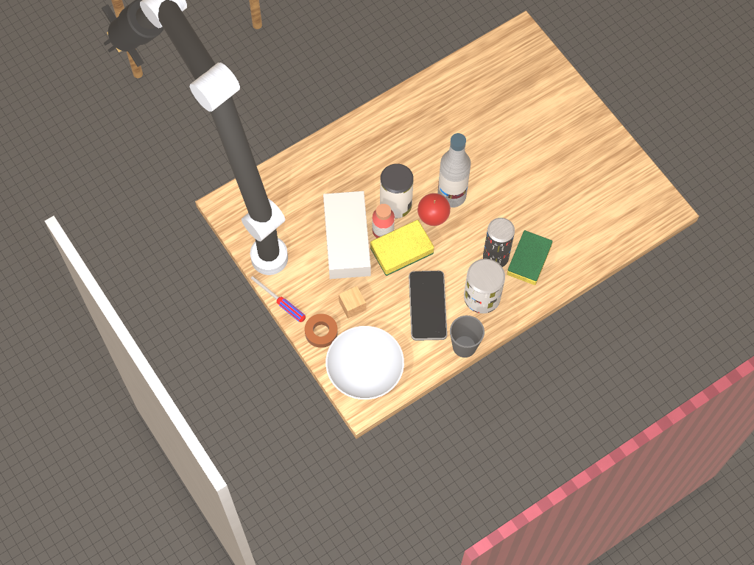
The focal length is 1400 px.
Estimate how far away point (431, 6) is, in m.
4.17
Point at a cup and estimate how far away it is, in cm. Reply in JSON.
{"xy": [466, 335], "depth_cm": 277.0}
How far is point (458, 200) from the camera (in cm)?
286.2
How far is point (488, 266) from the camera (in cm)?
271.5
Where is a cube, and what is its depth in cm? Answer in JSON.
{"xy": [352, 301], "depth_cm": 276.0}
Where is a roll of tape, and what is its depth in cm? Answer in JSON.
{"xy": [321, 321], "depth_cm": 276.9}
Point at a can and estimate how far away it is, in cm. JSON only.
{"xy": [484, 285], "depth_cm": 269.9}
